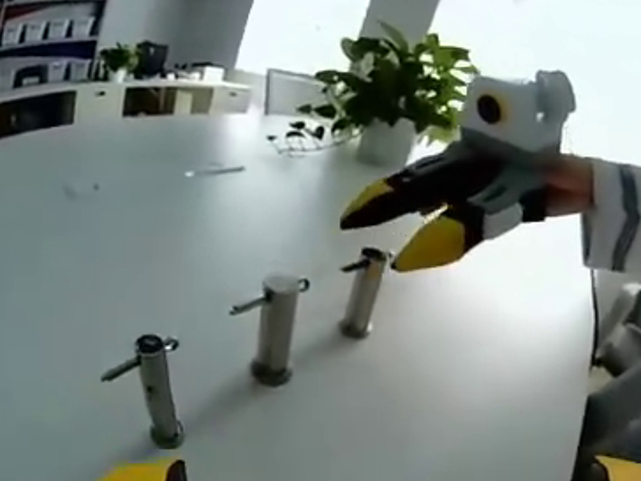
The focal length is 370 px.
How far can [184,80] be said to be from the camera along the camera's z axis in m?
3.06

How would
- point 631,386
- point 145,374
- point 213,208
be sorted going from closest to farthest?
1. point 145,374
2. point 631,386
3. point 213,208

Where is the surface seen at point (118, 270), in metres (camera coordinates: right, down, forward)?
(-0.176, 0.018, 0.290)

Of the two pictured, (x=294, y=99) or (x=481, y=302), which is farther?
(x=294, y=99)

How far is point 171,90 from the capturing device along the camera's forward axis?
333.3cm

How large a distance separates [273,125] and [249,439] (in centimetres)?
105.3

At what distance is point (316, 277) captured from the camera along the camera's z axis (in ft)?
1.12

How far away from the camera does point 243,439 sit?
17.4cm

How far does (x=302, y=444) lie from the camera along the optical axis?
0.581 ft

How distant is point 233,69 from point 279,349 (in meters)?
4.41

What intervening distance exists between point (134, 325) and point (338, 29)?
3.39 m

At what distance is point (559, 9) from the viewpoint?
1.75 m

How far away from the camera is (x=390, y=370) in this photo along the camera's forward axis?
24.4 centimetres

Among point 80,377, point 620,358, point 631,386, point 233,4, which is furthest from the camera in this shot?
point 233,4

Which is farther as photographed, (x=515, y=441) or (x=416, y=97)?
(x=416, y=97)

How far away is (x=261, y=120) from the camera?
3.933ft

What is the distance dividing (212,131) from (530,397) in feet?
2.87

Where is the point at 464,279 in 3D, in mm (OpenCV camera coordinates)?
(165, 42, 406)

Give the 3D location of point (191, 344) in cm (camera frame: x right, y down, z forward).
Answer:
(-8.8, 6.5, 23.1)

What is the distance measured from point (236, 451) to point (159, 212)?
0.32 m

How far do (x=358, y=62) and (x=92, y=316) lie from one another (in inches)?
34.08

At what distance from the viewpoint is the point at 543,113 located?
0.22m
